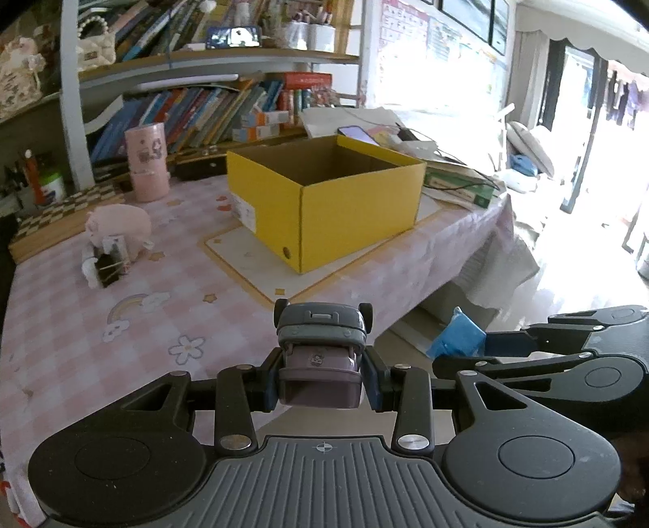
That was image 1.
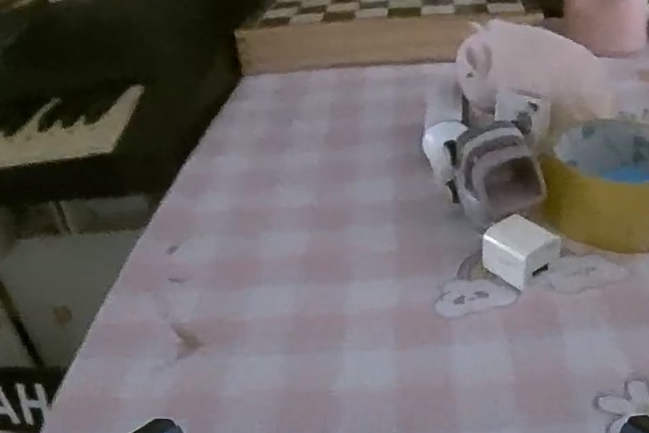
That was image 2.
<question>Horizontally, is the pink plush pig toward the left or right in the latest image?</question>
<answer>Right</answer>
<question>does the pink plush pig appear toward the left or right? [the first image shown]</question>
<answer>Left</answer>
